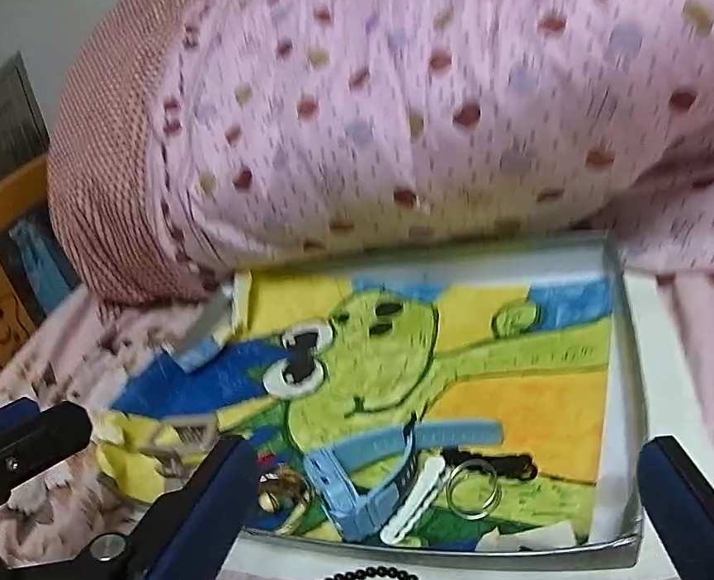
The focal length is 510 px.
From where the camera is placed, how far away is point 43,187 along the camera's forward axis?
2.099 feet

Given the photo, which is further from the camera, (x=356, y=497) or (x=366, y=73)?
(x=366, y=73)

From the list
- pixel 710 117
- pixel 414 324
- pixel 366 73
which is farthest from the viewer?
pixel 414 324

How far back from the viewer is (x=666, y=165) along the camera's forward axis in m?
0.329

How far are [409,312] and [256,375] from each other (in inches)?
5.32

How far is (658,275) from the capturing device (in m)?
0.340

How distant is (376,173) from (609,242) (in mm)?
178

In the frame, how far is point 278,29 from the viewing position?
41.4cm

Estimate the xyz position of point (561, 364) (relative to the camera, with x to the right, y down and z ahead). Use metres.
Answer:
(0.131, 0.048, 0.305)

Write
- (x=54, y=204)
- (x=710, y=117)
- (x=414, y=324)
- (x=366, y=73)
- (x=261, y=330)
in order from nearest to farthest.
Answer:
(x=710, y=117)
(x=366, y=73)
(x=414, y=324)
(x=261, y=330)
(x=54, y=204)

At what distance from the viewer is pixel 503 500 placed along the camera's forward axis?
0.244m

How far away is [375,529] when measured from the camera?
0.783 feet

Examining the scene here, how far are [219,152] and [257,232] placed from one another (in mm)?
78

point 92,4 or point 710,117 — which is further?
point 92,4

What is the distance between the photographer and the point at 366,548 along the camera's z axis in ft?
0.709

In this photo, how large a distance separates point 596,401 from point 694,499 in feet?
0.689

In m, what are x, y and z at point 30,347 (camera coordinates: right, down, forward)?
(-0.410, 0.066, 0.533)

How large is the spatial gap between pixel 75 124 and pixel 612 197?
0.587m

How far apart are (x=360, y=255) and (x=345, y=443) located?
7.59 inches

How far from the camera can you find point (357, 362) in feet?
1.238

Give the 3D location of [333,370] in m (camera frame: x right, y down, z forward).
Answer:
(-0.018, 0.060, 0.379)

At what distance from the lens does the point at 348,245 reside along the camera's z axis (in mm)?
419
